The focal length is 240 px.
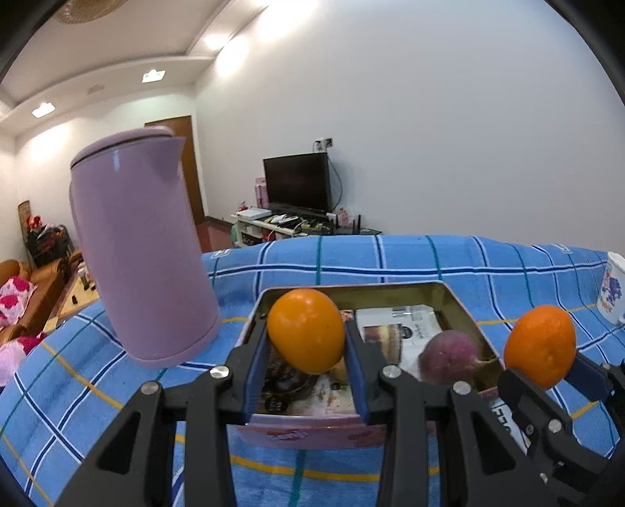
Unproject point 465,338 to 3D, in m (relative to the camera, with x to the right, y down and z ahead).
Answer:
(0.123, 0.055, 0.149)

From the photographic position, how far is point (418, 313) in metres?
0.252

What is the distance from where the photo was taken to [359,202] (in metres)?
1.634

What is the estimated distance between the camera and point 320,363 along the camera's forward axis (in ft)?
0.321

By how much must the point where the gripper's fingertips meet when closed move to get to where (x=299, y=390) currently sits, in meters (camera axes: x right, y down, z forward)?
(-0.004, 0.058, 0.032)

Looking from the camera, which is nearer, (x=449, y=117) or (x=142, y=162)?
(x=142, y=162)

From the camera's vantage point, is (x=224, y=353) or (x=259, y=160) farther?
(x=259, y=160)

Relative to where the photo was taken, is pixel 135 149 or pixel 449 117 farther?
pixel 449 117

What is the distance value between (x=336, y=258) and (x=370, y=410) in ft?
0.817

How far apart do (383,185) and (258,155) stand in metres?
1.526

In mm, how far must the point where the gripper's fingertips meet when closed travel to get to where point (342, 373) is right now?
81

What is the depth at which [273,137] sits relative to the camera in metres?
2.066

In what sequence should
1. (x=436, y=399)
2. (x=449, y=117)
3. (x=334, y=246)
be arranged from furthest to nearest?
(x=449, y=117) → (x=334, y=246) → (x=436, y=399)

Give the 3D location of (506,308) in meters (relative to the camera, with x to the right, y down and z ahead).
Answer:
(0.267, 0.055, 0.231)

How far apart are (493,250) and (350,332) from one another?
30.8 centimetres

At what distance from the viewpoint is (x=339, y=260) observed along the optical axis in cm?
30.5

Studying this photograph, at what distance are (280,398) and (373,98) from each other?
1.654m

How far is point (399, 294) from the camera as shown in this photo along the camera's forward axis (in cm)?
24.8

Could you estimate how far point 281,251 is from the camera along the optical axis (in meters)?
0.324

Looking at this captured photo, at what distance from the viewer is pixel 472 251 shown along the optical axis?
10.95 inches

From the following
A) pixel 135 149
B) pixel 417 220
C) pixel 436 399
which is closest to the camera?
pixel 436 399

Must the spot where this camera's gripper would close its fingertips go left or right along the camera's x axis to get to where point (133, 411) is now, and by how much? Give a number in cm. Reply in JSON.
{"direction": "left", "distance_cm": 5.5}

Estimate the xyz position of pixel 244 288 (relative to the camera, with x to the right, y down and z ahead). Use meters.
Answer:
(-0.081, 0.028, 0.307)

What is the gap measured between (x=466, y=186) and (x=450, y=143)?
25.3cm

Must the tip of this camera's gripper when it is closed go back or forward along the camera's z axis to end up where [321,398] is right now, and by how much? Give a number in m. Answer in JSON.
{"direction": "forward", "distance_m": 0.043}

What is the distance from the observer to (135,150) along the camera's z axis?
0.457 feet

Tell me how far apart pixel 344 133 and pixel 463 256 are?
1.543m
